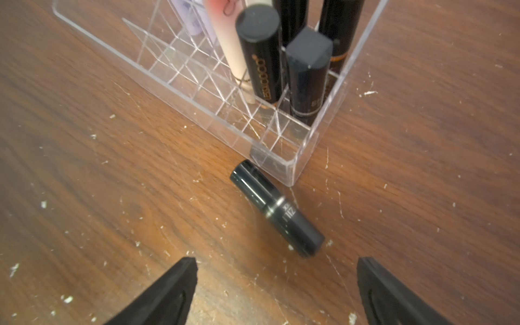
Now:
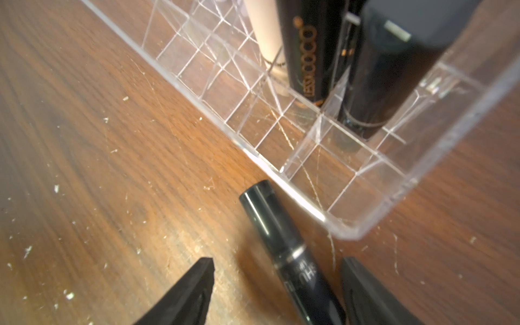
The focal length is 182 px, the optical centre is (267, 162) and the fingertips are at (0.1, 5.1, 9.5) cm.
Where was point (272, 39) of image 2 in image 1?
[239, 64]
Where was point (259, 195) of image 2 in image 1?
[245, 171]
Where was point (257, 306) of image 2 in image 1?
[247, 265]
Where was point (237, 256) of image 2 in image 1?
[227, 230]
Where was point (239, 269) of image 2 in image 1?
[229, 239]
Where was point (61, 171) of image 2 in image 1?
[48, 188]
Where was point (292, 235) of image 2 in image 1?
[275, 191]
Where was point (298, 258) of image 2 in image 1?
[281, 204]
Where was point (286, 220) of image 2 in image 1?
[268, 184]
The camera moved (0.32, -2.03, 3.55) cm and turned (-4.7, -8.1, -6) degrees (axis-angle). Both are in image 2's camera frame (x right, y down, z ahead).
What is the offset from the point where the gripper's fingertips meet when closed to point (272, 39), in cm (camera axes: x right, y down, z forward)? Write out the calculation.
In image 1: (239, 64)
Lens distortion: small
With the camera's turn undone = (239, 64) rotated by (4.7, 8.1, 6) degrees = (276, 44)
Shift in y = 44 - 39 = 5 px, too small to triangulate
Depth: about 8.7 cm
Right of the camera: about 0.2 cm
Down from the camera: about -5.4 cm
From the fingertips = (right, down, depth) - fingertips = (0.2, -5.4, 8.7) - (0.1, 5.1, 9.5) = (0.1, -10.5, -0.8) cm
Would closing now pinch that exact spot? no
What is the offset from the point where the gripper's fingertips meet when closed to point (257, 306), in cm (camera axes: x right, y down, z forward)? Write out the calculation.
In image 1: (247, 265)
Lens distortion: small
With the camera's turn undone = (247, 265) rotated by (4.7, 8.1, 6) degrees = (264, 244)
Shift in y = 244 - 306 = -62 px
Pixels from centre = 244 - 162 = 82 px
Depth = (focal length * move down - pixels from centre * move ahead) / shift = (182 * (-2.03) - 82 * 3.55) / (-62) = (-369.46 - 291.1) / (-62) = -660.56 / (-62) = 10.7 cm
Right of the camera: about -0.6 cm
Down from the camera: about 8.0 cm
From the fingertips = (right, down, depth) - fingertips = (-0.6, 8.0, 10.7) - (0.1, 5.1, 9.5) = (-0.7, 2.9, 1.2) cm
Would closing now pinch that exact spot? no
